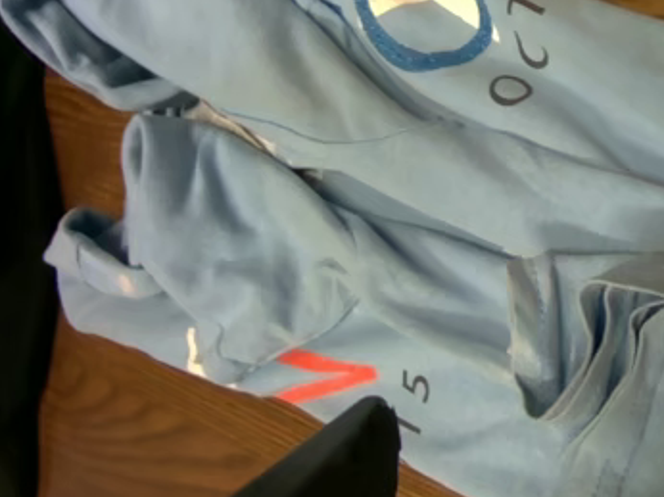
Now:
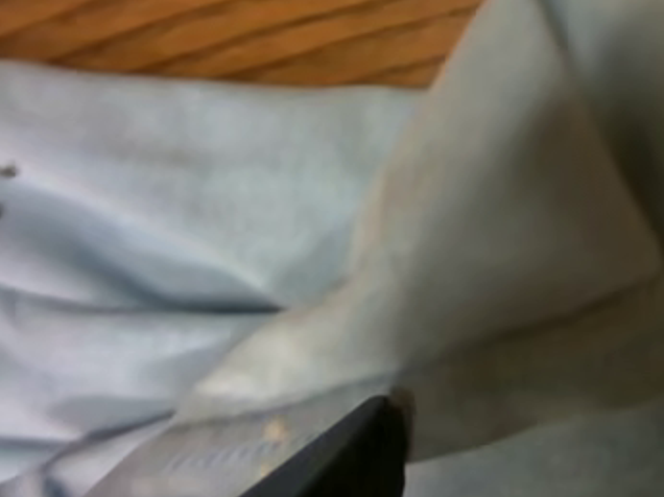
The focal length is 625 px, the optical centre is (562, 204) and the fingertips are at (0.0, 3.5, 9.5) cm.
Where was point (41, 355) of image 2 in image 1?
[550, 188]
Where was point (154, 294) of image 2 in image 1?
[629, 169]
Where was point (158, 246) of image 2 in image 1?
[641, 139]
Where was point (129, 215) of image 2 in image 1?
[632, 113]
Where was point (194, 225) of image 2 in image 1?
out of view
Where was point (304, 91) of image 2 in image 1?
out of view
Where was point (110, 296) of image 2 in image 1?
[608, 163]
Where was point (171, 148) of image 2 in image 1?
out of view
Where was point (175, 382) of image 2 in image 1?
[640, 230]
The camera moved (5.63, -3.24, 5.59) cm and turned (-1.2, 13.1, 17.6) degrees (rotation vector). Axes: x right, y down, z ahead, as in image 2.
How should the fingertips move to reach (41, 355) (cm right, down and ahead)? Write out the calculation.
In image 1: (550, 188)
Lens distortion: small
Without the rotation = (550, 188) rotated by (1.2, -13.1, -17.6) degrees = (400, 201)
Shift in x = 400 - 41 = 359 px
Pixels from centre = 400 - 562 = -162 px
Depth = (focal length * move right - pixels from centre * move ahead) / shift = (625 * 5.63 - (-162) * 5.59) / 359 = (3518.75 - (-905.58)) / 359 = 4424.33 / 359 = 12.3 cm
Right of the camera = (x - centre x) * depth / focal length = (41 - 562) * 12.3 / 625 = -10.3 cm
Down from the camera = (y - centre y) * depth / focal length = (355 - 204) * 12.3 / 625 = 3.0 cm
Offset = (right, down, depth) - fingertips = (-10.3, 3.0, 12.3) - (0.0, 3.5, 9.5) = (-10.3, -0.5, 2.8) cm
Is that point where the fingertips would close? no
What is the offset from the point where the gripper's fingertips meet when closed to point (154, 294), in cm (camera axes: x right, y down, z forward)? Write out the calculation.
In image 1: (629, 169)
Lens distortion: small
Without the rotation = (629, 169) rotated by (1.2, -13.1, -17.6) degrees = (472, 159)
Shift in x = 472 - 154 = 318 px
Pixels from centre = 472 - 562 = -90 px
Depth = (focal length * move right - pixels from centre * move ahead) / shift = (625 * 5.63 - (-90) * 5.59) / 318 = (3518.75 - (-503.1)) / 318 = 4021.85 / 318 = 12.6 cm
Right of the camera = (x - centre x) * depth / focal length = (154 - 562) * 12.6 / 625 = -8.2 cm
Down from the camera = (y - centre y) * depth / focal length = (294 - 204) * 12.6 / 625 = 1.8 cm
Offset = (right, down, depth) - fingertips = (-8.2, 1.8, 12.6) - (0.0, 3.5, 9.5) = (-8.2, -1.7, 3.1) cm
Is that point where the fingertips would close? no
